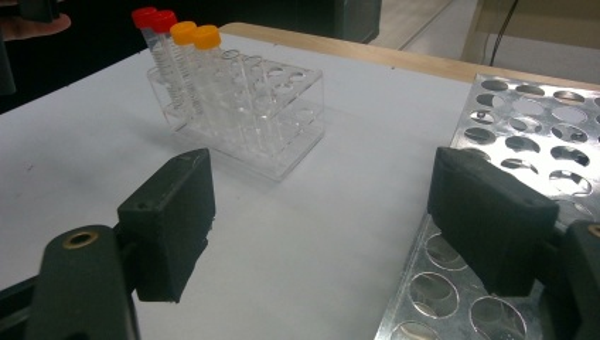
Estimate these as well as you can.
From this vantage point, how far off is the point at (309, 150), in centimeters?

Approximately 30.6 centimeters.

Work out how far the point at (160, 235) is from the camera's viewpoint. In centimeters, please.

It's roughly 6.8 centimeters from the lens.

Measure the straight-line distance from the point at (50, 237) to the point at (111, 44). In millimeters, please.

Close to 748 millimeters.

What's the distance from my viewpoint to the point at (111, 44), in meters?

Somewhere near 0.817 meters.

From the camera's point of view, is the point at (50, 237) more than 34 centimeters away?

no

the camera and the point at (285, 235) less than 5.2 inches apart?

no

